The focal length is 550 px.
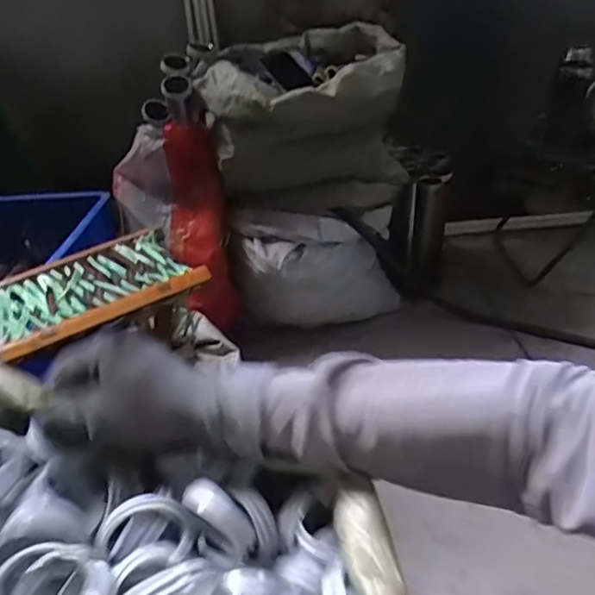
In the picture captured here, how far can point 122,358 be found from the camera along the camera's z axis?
38.3cm

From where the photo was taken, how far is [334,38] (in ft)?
4.523

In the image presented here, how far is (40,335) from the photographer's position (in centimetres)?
78.4

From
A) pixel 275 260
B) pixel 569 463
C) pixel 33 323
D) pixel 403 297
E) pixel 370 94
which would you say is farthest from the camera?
pixel 403 297

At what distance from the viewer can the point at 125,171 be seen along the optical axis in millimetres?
1361

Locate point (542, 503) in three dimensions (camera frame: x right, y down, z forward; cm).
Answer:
(14.1, 11.8, 31.8)

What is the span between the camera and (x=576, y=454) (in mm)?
301

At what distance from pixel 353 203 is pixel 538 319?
28.63 inches

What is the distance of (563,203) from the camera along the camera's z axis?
5.526 feet

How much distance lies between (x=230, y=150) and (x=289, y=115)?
0.470 ft

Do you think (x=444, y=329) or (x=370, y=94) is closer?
(x=370, y=94)

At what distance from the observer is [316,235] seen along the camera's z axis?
4.293 feet

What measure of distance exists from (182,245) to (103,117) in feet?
2.108

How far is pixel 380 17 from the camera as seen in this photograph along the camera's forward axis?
5.234ft

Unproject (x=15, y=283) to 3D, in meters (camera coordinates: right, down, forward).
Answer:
(-0.478, -0.024, 0.937)

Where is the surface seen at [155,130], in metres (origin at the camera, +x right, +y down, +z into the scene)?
(-0.319, -0.375, 1.244)

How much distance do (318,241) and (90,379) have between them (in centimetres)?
96.5

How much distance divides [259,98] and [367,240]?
44.6 centimetres

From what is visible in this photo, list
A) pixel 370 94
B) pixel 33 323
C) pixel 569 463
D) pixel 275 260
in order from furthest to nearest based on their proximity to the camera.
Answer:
pixel 275 260 → pixel 370 94 → pixel 33 323 → pixel 569 463

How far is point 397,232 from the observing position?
5.023ft

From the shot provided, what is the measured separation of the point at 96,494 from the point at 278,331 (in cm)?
104.7

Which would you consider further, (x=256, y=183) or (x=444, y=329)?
(x=444, y=329)

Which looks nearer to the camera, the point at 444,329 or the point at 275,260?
the point at 275,260
